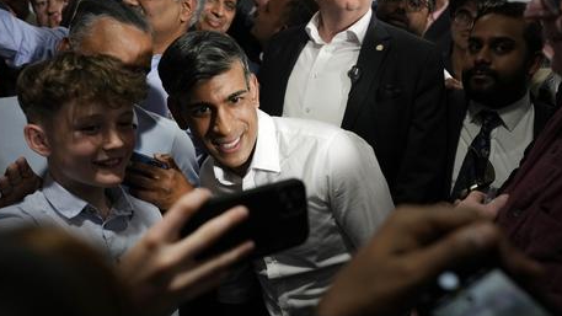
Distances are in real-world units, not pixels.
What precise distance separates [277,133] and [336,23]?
2.19 ft

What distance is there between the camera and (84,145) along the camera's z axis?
5.13 ft

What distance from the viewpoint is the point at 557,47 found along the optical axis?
3.82 ft

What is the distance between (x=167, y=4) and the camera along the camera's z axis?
260 cm

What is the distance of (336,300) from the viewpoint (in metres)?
0.80

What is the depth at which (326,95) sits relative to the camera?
7.30 feet

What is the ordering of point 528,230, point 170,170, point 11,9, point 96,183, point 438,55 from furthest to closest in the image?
1. point 11,9
2. point 438,55
3. point 170,170
4. point 96,183
5. point 528,230

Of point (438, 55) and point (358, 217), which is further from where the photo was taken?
point (438, 55)

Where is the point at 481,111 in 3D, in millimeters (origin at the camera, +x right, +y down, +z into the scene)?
(728, -170, 2219)

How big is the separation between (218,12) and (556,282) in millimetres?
2775

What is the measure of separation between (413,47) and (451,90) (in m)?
0.28

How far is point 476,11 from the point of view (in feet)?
10.3

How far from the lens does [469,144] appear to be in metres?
2.18

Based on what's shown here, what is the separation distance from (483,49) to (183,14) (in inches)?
49.4

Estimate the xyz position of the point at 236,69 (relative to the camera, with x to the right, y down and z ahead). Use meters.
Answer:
(-0.13, -0.26, 1.79)

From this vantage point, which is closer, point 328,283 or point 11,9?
point 328,283

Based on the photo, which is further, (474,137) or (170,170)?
(474,137)

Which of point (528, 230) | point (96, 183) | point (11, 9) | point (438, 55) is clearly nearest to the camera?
point (528, 230)

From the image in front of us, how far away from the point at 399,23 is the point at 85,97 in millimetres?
1906

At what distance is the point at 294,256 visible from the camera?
5.71ft

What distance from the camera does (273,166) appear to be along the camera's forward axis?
5.76 feet

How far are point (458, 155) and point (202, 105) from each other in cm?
97

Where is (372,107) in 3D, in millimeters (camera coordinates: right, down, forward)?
(315, -174, 2117)
